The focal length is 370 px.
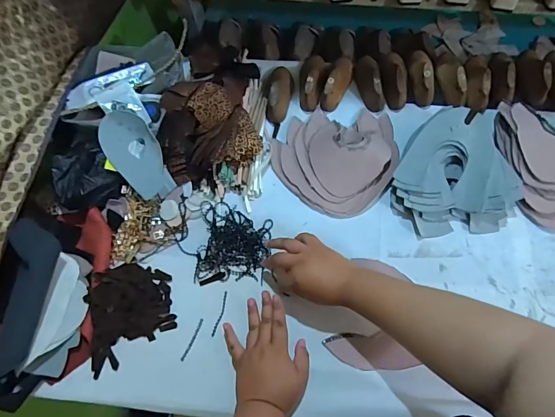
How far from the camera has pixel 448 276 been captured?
59.2 centimetres

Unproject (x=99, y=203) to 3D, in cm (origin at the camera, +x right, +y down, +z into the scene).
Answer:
(-30.7, -0.9, 65.5)

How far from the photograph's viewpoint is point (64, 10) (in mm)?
732

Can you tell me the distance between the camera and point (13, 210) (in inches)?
25.26

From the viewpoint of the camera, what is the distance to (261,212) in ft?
2.208

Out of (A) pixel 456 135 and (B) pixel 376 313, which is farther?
(A) pixel 456 135

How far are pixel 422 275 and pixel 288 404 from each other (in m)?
0.287

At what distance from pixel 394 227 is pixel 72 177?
0.562m

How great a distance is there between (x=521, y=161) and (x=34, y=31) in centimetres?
88.3

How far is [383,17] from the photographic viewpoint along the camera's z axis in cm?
102.0

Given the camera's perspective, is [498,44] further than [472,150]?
Yes

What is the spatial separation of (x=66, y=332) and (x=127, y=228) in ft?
0.596

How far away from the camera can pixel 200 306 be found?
24.00 inches

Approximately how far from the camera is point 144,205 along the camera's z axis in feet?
2.202

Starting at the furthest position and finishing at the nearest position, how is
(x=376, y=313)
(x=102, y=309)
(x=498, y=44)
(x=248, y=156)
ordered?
(x=498, y=44) → (x=248, y=156) → (x=102, y=309) → (x=376, y=313)

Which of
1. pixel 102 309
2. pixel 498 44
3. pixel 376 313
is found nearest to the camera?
pixel 376 313

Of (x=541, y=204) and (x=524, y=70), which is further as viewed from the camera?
(x=524, y=70)

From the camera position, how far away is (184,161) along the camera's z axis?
67.5 centimetres

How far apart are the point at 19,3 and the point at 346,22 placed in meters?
0.775

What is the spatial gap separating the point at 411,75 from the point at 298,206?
0.369m

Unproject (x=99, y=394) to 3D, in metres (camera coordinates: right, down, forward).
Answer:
(-0.267, 0.278, 0.575)

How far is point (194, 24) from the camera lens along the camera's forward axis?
37.07 inches

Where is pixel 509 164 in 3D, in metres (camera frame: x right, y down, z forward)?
(0.404, -0.077, 0.621)
